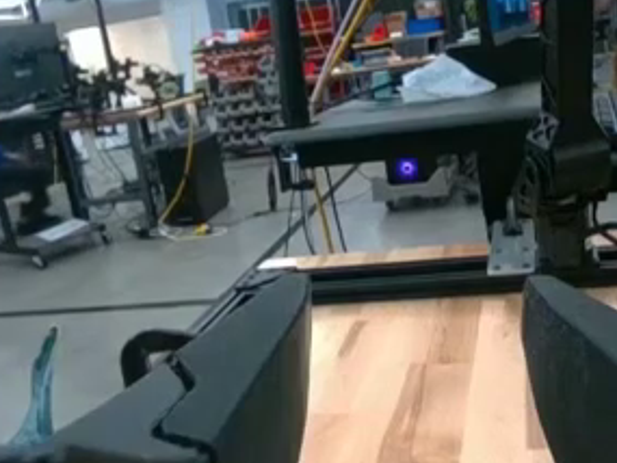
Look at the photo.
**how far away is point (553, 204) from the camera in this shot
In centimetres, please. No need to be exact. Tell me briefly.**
Maybe 78 cm.

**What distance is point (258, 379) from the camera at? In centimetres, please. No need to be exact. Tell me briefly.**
Roughly 7 cm from the viewpoint.

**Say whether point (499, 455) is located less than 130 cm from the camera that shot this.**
Yes.

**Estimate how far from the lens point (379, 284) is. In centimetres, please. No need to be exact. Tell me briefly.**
The camera is 89 cm from point (379, 284).

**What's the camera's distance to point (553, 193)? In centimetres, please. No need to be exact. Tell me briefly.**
It's 71 cm away.

